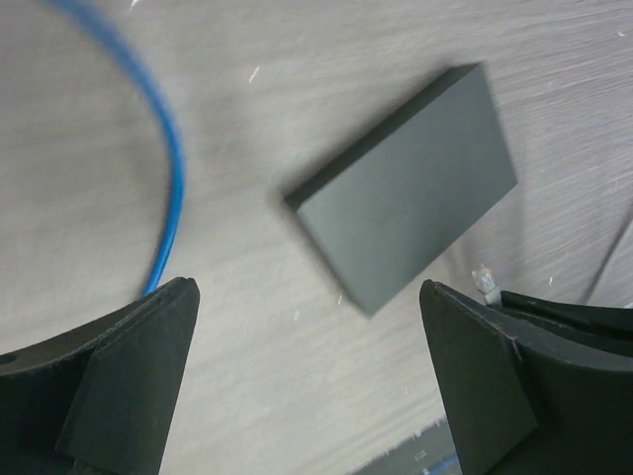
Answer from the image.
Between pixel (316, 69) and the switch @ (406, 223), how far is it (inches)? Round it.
4in
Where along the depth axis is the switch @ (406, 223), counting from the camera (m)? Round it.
0.26m
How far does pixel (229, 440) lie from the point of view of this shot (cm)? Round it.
27cm
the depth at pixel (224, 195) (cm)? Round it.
23cm
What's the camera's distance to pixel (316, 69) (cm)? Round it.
23cm
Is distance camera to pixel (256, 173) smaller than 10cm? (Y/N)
N
